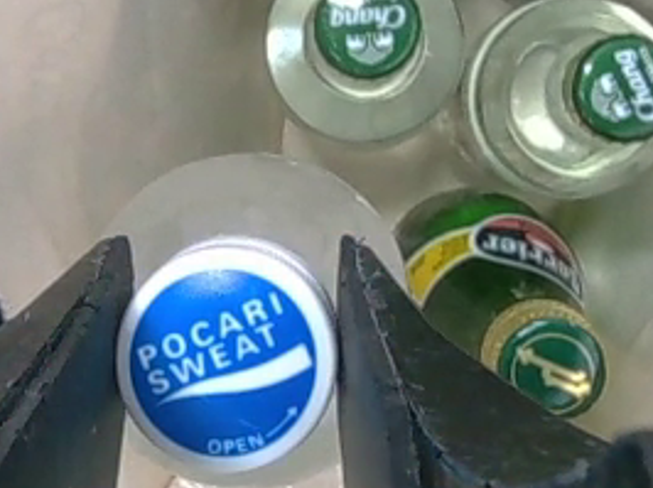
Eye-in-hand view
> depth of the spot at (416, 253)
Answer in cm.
32.0 cm
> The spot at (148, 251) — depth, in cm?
15.2 cm
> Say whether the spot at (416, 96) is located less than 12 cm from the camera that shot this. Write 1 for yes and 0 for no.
0
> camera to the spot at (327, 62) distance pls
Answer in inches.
9.6 in
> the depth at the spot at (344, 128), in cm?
28.9 cm
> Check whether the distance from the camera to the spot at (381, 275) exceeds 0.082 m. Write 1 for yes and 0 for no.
1
